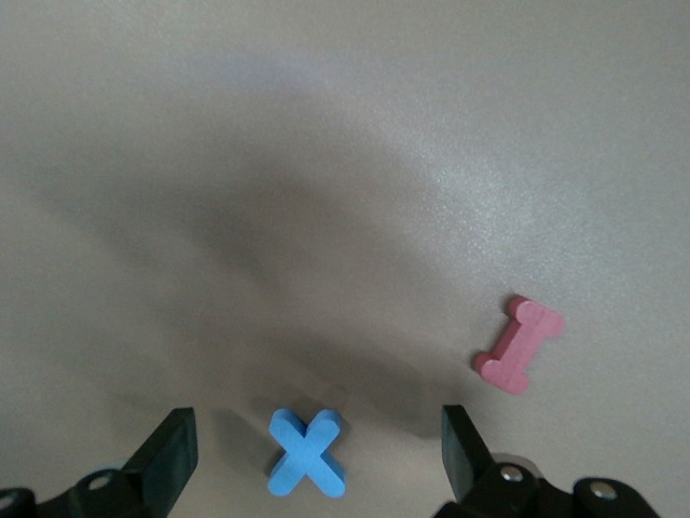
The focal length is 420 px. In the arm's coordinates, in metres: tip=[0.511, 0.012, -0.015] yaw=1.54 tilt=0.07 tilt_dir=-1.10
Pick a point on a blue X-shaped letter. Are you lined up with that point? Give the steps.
Blue X-shaped letter: at (305, 442)
Going straight down, the gripper lands at: (320, 412)
Offset right in the picture ≈ -0.004 m
Offset up in the picture ≈ -0.003 m
Picture right, in the arm's axes = (cos(yaw), sin(yaw)) = (cos(1.54), sin(1.54)) = (0.031, 1.000)
Picture up, in the arm's axes = (-sin(yaw), cos(yaw)) = (-1.000, 0.031)
Move = offset right * picture right + offset up * picture up = -0.004 * (0.031, 1.000) + (-0.003) * (-1.000, 0.031) = (0.003, -0.004) m
Target = tip + move = (0.511, 0.012) + (0.003, -0.004) = (0.514, 0.008) m
Distance to move = sqrt(0.003^2 + (-0.004)^2) = 0.005 m
Lined up (within 0.02 m)? 0.005 < 0.02, so yes
